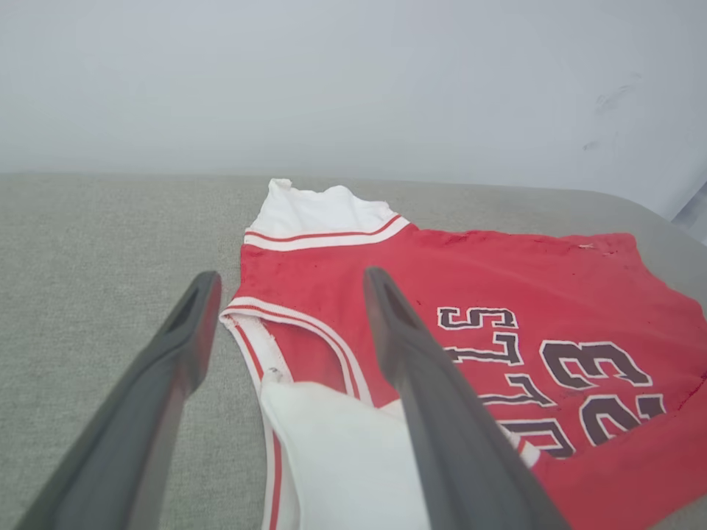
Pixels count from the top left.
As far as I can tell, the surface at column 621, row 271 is 41.7 cm from the camera.
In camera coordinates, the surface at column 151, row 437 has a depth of 6.0 cm.
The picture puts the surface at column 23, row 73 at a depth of 40.8 cm.
